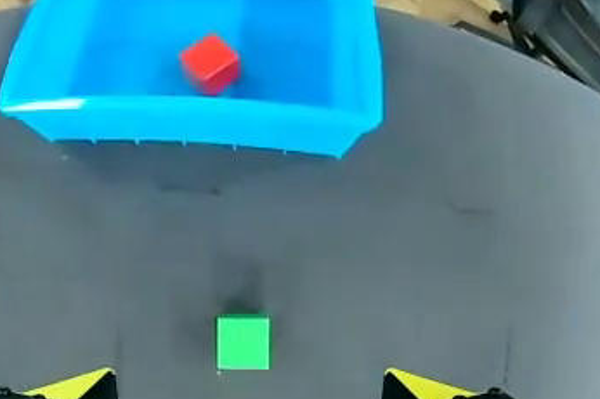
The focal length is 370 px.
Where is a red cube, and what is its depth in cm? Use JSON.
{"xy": [212, 61], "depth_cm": 21.2}
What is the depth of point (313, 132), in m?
0.20
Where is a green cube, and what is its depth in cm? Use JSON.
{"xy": [241, 342], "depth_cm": 20.0}
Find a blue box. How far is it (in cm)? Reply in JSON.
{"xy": [191, 124], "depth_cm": 20.1}
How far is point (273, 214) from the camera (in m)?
0.24
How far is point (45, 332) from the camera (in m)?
0.22
